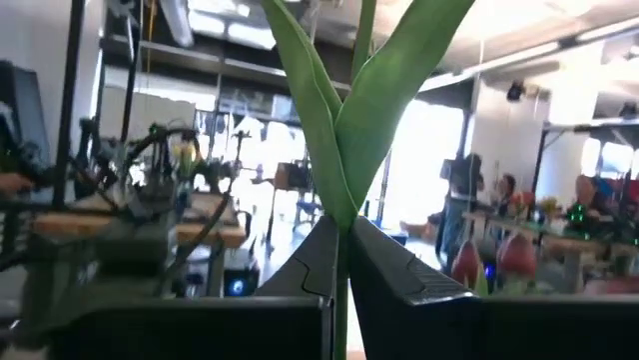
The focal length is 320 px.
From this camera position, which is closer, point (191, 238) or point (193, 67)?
point (191, 238)

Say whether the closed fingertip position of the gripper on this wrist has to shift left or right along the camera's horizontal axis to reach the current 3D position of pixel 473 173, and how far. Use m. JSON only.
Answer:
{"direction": "right", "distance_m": 1.670}

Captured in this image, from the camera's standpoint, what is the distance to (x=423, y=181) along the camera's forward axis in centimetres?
471.3

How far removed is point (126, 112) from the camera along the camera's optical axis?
2.15 m

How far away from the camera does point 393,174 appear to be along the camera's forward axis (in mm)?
4706

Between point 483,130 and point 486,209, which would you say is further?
point 483,130

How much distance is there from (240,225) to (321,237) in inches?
57.58

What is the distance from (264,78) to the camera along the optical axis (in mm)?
4755

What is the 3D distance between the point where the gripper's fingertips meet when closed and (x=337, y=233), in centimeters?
1.9

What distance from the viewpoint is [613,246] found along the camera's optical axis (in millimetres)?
2538

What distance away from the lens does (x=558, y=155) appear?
3406 millimetres

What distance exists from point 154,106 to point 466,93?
4455mm

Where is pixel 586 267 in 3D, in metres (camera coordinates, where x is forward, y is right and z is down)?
(2.691, 2.254, 0.756)

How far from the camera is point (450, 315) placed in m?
0.04

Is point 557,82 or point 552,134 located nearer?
point 552,134

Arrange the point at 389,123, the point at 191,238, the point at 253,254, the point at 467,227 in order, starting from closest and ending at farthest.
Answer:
the point at 389,123 < the point at 191,238 < the point at 253,254 < the point at 467,227

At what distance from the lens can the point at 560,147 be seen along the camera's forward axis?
3403 millimetres

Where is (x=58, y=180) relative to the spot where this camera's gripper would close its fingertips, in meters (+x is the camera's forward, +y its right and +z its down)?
(1.240, -1.096, -0.004)

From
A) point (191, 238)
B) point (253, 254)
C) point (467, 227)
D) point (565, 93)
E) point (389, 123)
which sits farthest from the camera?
point (565, 93)

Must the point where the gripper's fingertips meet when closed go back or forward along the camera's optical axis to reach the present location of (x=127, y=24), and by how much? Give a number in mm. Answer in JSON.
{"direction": "forward", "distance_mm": 1726}

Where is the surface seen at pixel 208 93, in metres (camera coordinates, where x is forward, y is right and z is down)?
(4.656, -1.565, -1.197)

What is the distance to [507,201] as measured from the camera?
335.7 centimetres

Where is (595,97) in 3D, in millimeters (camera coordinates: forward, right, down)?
(4314, 3734, -1064)

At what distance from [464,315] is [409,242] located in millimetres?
4799

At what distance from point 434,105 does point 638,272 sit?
116.71 inches

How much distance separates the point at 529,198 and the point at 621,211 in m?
0.68

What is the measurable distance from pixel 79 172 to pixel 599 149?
4.39 metres
